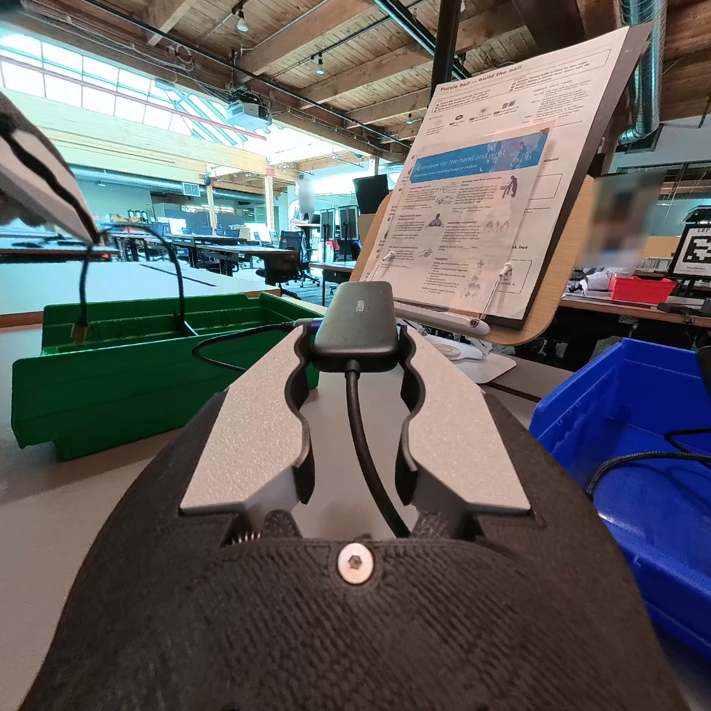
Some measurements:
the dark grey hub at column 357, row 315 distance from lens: 15.5 cm
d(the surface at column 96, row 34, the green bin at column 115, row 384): 577.8 cm
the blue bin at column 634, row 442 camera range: 33.1 cm
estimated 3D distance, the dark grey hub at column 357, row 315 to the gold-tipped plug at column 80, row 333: 36.9 cm
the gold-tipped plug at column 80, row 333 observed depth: 34.3 cm
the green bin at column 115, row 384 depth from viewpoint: 25.8 cm
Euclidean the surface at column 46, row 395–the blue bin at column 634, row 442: 56.2 cm
